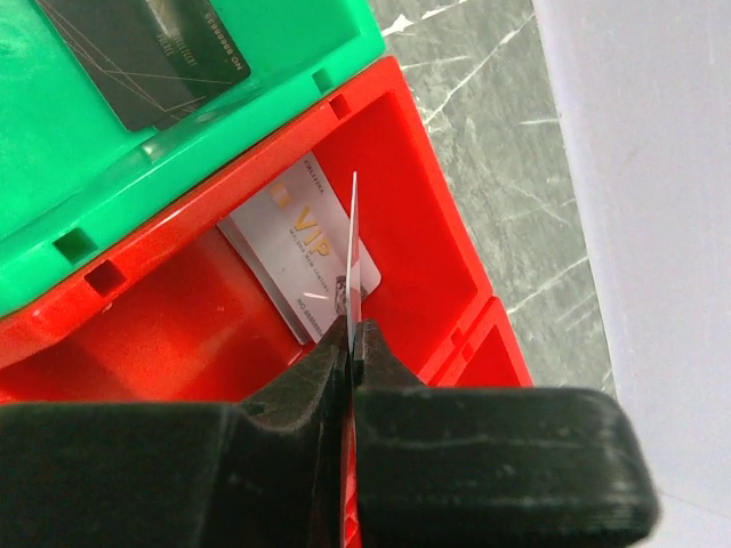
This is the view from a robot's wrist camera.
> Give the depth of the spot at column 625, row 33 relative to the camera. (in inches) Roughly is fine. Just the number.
14
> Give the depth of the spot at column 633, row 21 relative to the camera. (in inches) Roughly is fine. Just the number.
14
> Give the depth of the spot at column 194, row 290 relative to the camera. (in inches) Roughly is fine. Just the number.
8
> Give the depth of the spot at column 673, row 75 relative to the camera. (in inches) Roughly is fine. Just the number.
14
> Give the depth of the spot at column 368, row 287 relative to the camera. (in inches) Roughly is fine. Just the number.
10
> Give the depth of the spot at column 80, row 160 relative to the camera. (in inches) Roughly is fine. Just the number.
7
